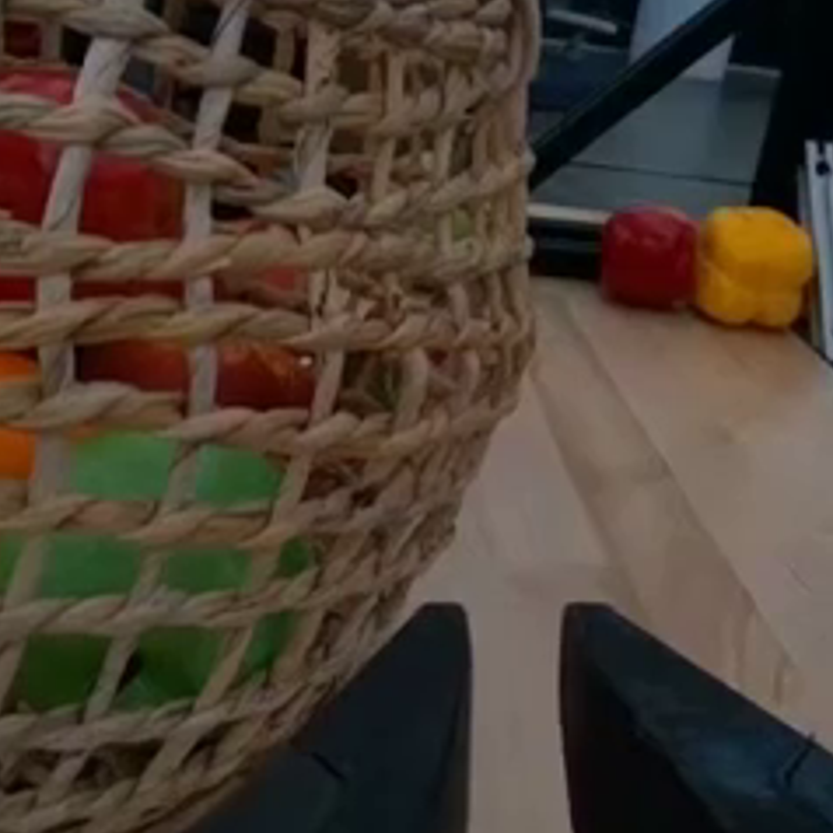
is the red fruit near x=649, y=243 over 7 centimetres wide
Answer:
No.
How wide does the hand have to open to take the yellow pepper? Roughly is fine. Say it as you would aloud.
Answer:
Seven centimetres.
